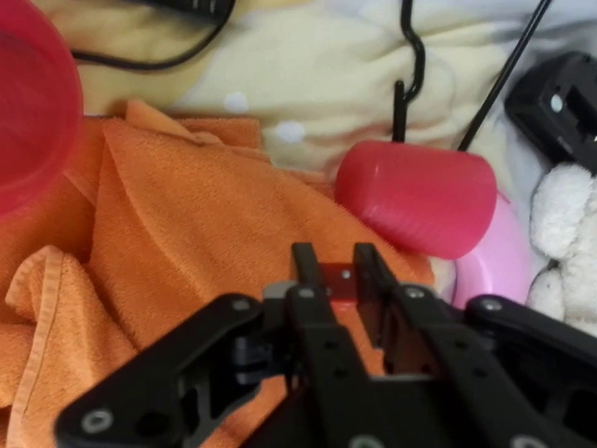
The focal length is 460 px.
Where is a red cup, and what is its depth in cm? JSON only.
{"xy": [417, 190], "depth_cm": 28.1}
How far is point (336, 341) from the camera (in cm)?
9.7
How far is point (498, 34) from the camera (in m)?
0.334
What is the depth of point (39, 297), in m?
0.253
